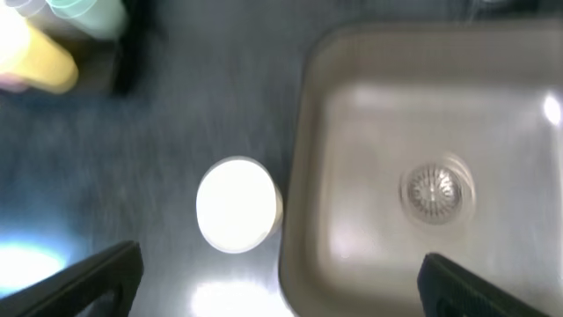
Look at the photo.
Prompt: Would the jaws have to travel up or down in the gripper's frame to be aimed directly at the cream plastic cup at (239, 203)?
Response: Down.

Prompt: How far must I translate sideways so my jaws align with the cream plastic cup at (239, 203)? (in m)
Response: Left: 0.040m.

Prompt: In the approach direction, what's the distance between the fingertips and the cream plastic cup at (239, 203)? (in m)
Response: 0.144m.

